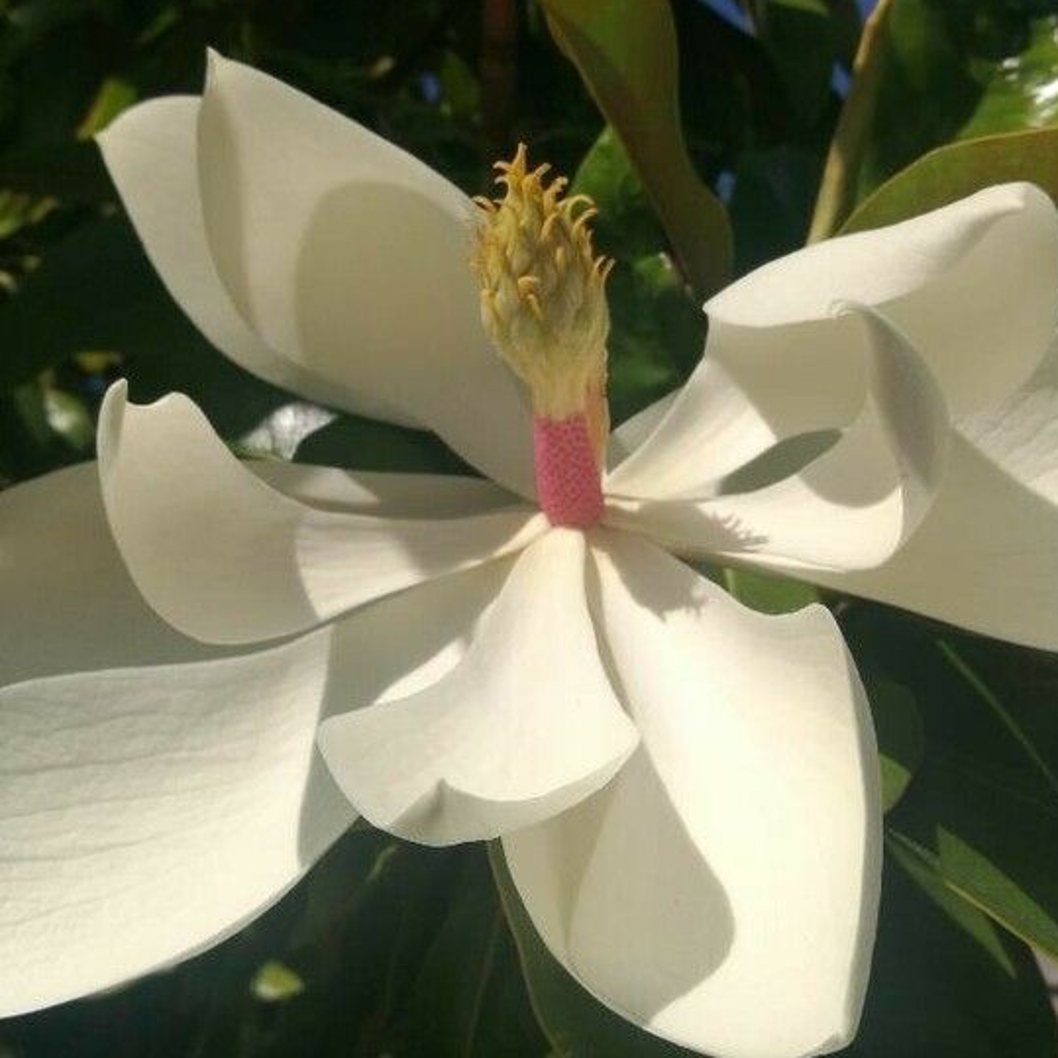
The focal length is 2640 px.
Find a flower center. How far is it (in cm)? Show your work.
Pixel: (550, 326)
Endpoints: (523, 146), (581, 527)
Span in the image = √((581 − 523)² + (527 − 146)²) = 385 px
Physical span ≈ 5.8 cm
Depth = focal length × physical span / span in the image = 2640 × 5.8 / 385 = 39.8 cm
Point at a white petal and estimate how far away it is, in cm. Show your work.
Pixel: (260, 534)
Endpoints: (103, 491), (527, 542)
Span in the image = √((527 − 103)² + (542 − 491)²) = 427 px
Physical span ≈ 6.0 cm
Depth = focal length × physical span / span in the image = 2640 × 6.0 / 427 = 37.1 cm
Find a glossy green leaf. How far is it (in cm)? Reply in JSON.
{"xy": [611, 52], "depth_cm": 40.9}
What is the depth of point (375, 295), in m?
0.40
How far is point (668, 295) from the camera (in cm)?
44.1
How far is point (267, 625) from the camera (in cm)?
37.3
